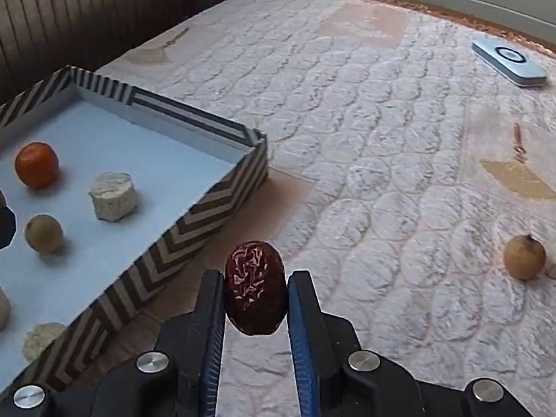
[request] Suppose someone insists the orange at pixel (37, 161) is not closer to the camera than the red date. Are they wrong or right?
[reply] right
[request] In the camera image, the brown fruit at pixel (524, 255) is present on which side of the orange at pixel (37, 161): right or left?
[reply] right
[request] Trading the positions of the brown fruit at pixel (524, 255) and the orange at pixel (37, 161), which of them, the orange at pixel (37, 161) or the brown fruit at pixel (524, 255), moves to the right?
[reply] the orange
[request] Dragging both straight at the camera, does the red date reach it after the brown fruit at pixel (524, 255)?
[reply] no
